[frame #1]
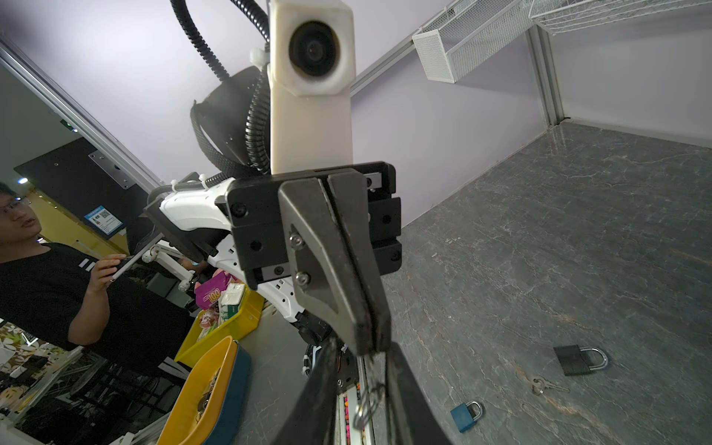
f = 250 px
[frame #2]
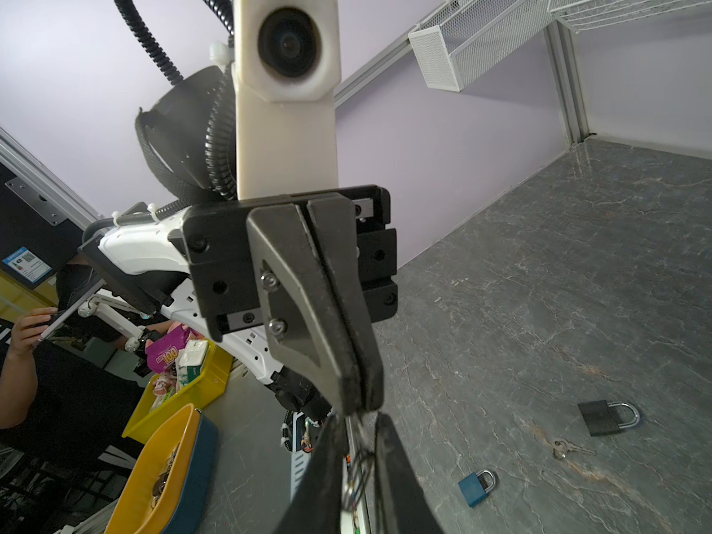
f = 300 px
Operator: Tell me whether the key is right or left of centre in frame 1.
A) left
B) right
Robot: B)
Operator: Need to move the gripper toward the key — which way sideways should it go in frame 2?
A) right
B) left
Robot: A)
